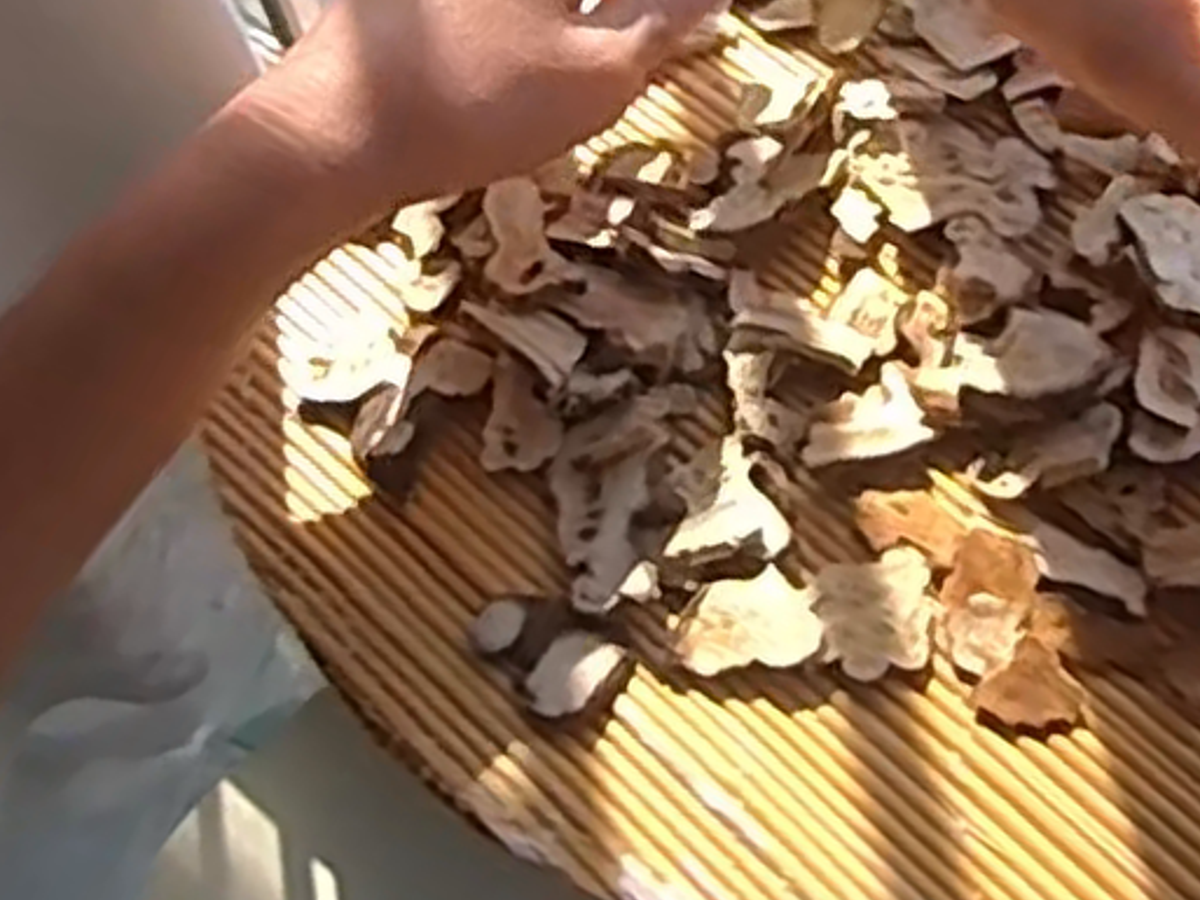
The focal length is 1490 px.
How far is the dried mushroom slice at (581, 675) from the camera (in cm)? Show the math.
Endpoints: (608, 639), (540, 718)
Real size ≈ 2.4 cm
Apparent size = sqrt((608 - 540)^2 + (718 - 639)^2) = 104 px
Distance from the camera = focal length * real size / apparent size = 1490 * 2.4 / 104 = 34.4 cm
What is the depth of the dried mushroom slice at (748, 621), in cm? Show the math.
Endpoints: (674, 633), (823, 633)
Real size ≈ 3.4 cm
Apparent size = 823 - 674 = 149 px
Distance from the camera = focal length * real size / apparent size = 1490 * 3.4 / 149 = 34.0 cm
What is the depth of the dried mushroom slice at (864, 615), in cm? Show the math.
Endpoints: (883, 552), (883, 678)
Real size ≈ 2.9 cm
Apparent size = 678 - 552 = 126 px
Distance from the camera = focal length * real size / apparent size = 1490 * 2.9 / 126 = 34.3 cm
